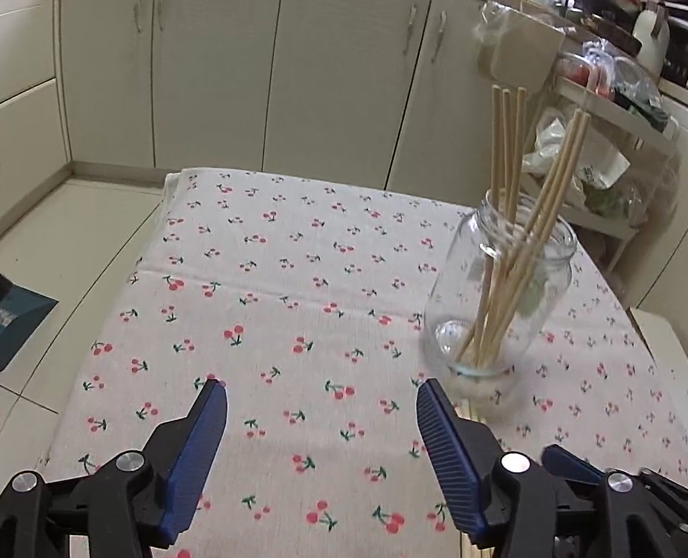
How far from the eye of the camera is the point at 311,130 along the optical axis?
3.356ft

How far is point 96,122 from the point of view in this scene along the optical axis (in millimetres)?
1001

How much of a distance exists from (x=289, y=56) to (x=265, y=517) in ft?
3.332

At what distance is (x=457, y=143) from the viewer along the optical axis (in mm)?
991

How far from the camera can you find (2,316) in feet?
1.909

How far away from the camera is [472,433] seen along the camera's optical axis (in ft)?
0.297

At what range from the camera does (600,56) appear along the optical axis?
0.650 metres

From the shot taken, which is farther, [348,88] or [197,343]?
[348,88]

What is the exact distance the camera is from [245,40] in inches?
33.72

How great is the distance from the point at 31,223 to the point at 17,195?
0.108m

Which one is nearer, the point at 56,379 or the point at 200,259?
the point at 200,259

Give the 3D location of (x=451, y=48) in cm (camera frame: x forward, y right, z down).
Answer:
(82.3, 28.2, -58.6)

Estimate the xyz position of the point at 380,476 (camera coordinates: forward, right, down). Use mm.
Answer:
(194, 22, 110)

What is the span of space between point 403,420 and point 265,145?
3.281 ft

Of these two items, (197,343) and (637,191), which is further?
(637,191)

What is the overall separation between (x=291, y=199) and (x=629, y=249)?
105.9 cm

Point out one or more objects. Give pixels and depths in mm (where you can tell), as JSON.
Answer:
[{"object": "glass jar", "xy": [499, 289]}, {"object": "desk", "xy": [296, 320], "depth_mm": 274}]

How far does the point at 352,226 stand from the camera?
382 mm
